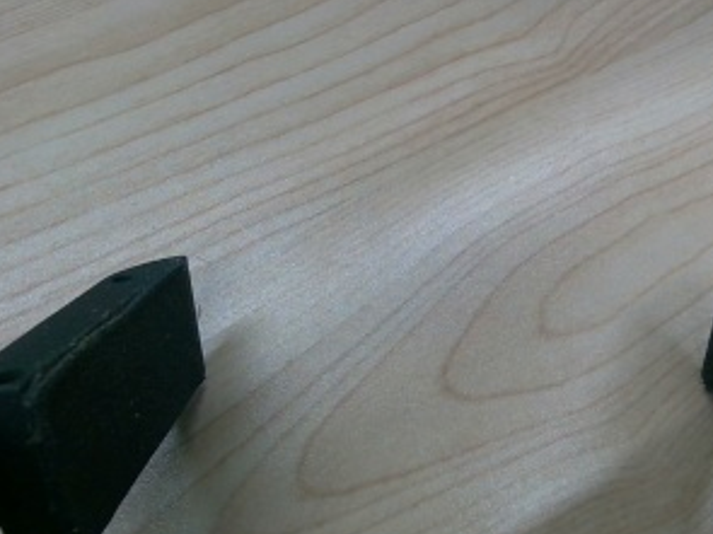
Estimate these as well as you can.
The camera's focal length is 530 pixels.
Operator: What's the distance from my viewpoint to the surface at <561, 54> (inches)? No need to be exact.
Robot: 5
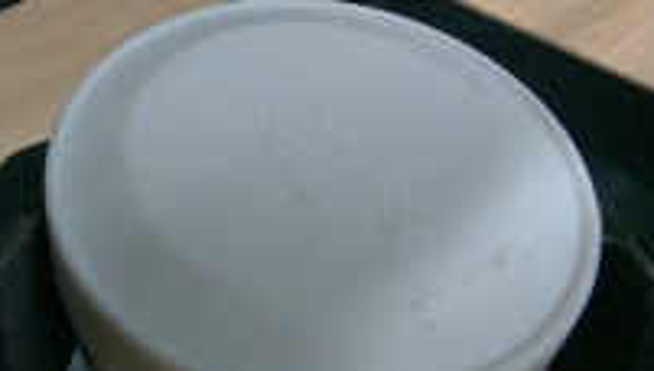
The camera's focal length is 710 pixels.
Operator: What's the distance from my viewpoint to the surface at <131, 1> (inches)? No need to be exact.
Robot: 16
